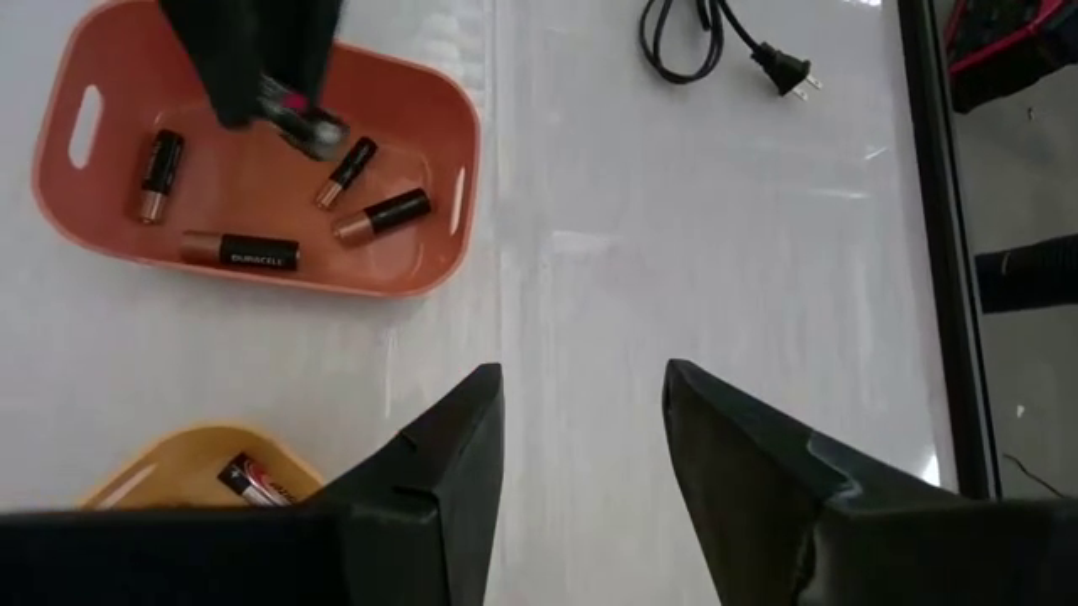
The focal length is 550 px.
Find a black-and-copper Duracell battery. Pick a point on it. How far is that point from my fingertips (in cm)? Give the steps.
Where the fingertips would meet: pixel (590, 396), depth ≈ 10.9 cm
Black-and-copper Duracell battery: pixel (357, 228), depth ≈ 26.4 cm
Forward = object depth - fingertip depth = 26.4 - 10.9 = 15.5 cm
Right of the fingertips ≈ -9.6 cm
Down from the fingertips ≈ -5.5 cm
Total distance = sqrt(forward^2 + right^2 + down^2) = sqrt(15.5^2 + (-9.6)^2 + (-5.5)^2) = 19.0 cm
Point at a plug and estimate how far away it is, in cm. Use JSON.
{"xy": [787, 69], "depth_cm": 36.8}
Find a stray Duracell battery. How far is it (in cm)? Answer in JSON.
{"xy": [241, 477], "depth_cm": 21.8}
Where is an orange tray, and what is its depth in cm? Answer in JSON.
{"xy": [248, 182], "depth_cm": 25.9}
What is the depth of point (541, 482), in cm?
28.6
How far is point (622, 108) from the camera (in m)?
0.34
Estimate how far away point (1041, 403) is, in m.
1.61
